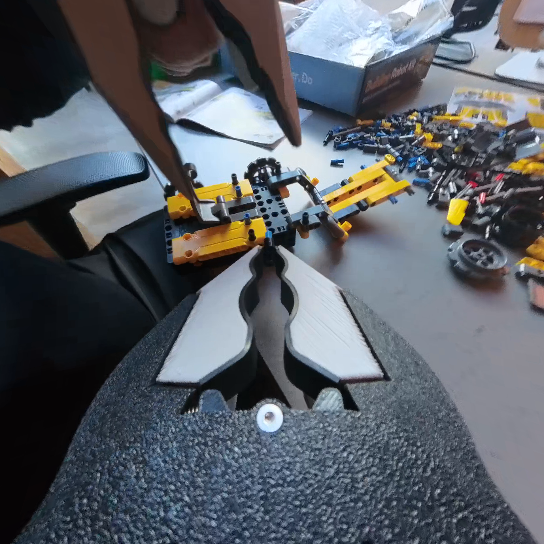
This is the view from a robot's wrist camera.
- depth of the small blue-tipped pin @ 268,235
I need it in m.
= 0.151
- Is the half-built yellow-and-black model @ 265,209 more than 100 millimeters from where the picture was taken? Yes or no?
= yes
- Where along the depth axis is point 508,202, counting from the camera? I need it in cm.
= 21.6
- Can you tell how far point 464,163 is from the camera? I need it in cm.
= 25.4
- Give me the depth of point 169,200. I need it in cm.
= 19.5
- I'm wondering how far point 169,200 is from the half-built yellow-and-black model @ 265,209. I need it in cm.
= 8.2
